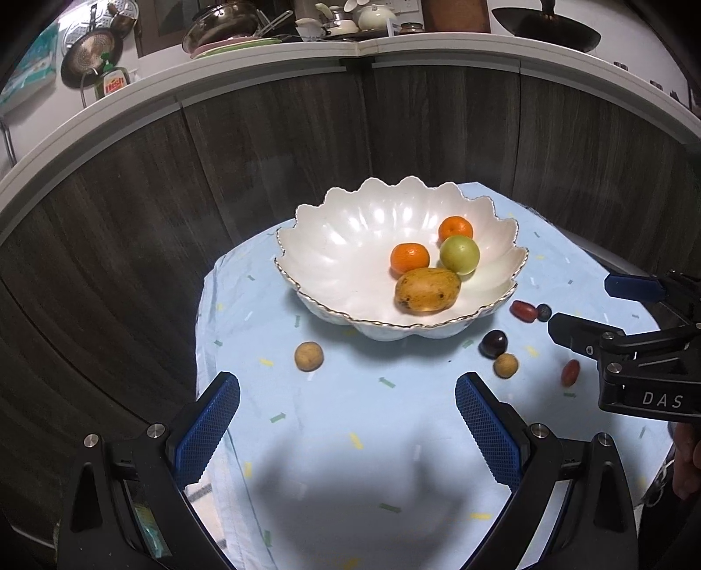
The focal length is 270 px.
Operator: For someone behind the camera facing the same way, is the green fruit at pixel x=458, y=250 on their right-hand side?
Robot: Yes
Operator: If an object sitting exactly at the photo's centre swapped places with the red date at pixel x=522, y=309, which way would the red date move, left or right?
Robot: Left
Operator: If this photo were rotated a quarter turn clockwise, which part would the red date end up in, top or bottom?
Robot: Bottom
